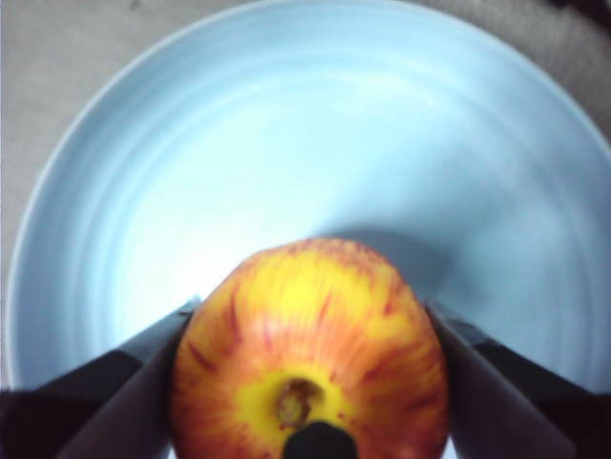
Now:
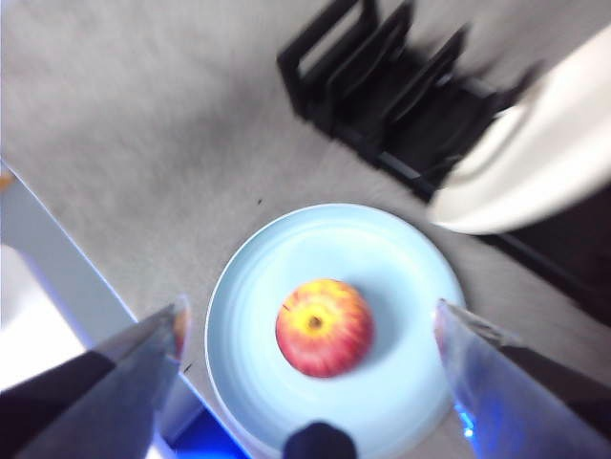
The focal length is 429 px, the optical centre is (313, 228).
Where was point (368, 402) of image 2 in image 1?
out of view
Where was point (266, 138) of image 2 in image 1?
out of view
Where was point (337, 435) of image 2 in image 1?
out of view
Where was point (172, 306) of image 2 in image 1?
moved
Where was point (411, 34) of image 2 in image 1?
out of view
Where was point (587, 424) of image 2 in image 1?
on the gripper
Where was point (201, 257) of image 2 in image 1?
[17, 144]
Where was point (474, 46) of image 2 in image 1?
out of view
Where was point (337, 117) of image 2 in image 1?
out of view
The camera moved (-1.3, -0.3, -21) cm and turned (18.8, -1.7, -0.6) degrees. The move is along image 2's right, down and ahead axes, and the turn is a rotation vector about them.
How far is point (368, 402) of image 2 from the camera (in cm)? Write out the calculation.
In image 1: out of view, so can't triangulate
Depth by eye: about 31.8 cm
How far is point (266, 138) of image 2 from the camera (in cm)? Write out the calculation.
In image 1: out of view, so can't triangulate
Depth by eye: about 42.3 cm
